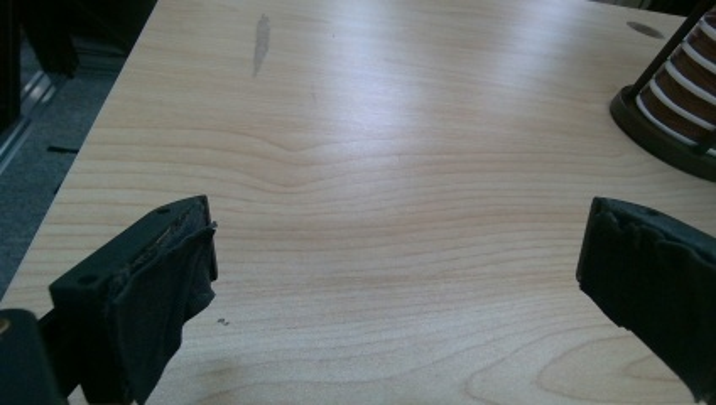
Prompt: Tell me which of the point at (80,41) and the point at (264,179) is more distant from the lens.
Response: I'd go with the point at (80,41).

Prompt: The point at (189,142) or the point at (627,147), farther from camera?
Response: The point at (627,147).

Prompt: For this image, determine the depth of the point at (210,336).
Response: Around 11.8 centimetres.

